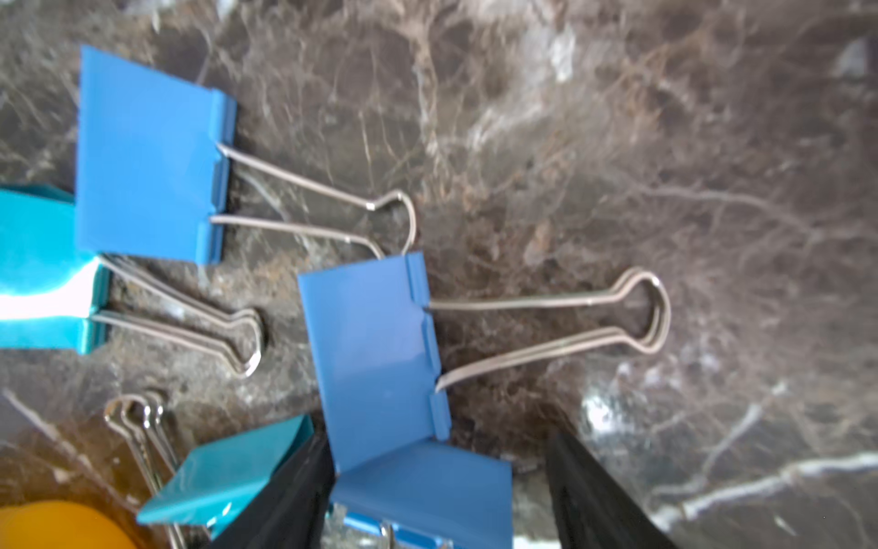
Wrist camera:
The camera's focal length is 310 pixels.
Q: Q: how far are the fingertips from the blue clip at <423, 489> in inches?
A: The separation between the fingertips and the blue clip at <423, 489> measures 0.5 inches.
